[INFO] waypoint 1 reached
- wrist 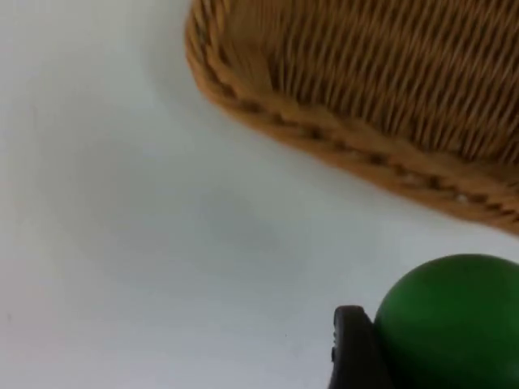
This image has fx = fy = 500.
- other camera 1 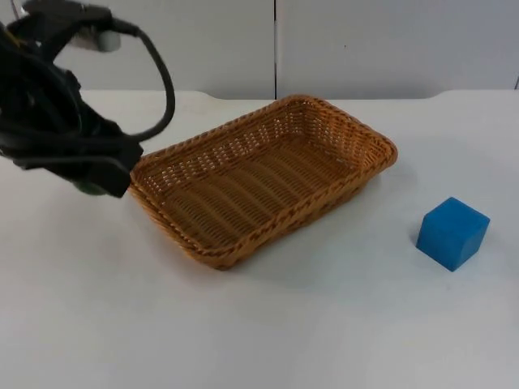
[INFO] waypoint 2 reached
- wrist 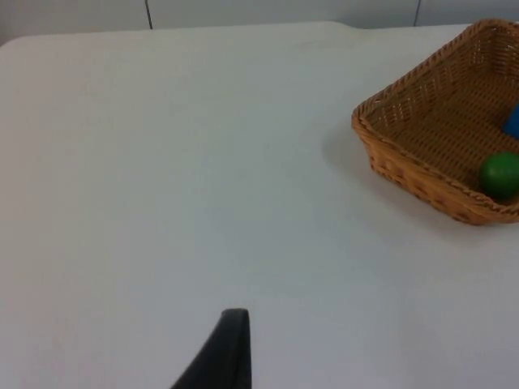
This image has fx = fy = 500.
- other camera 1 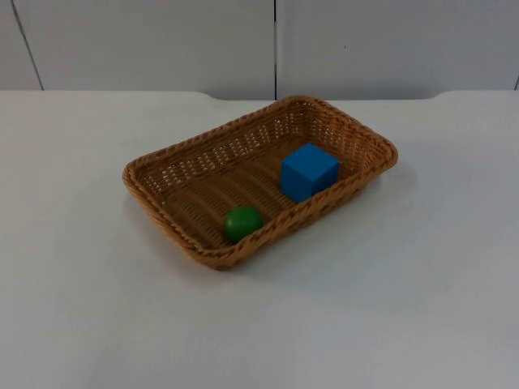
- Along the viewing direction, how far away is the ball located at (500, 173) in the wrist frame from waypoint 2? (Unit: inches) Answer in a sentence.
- I'd say 18.6 inches.
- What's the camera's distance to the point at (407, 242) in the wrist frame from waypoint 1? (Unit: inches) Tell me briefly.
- Depth: 10.2 inches.
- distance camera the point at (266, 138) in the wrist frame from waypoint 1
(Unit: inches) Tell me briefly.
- Around 10.2 inches.
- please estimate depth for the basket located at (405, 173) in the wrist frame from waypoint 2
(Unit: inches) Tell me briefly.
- Estimated at 19.2 inches.
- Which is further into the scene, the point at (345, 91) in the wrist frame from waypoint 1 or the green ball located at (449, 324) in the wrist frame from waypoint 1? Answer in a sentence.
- The point at (345, 91) in the wrist frame from waypoint 1 lies farther out.
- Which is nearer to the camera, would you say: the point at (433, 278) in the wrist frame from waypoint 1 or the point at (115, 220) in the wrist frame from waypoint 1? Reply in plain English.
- The point at (433, 278) in the wrist frame from waypoint 1, by the look of it.
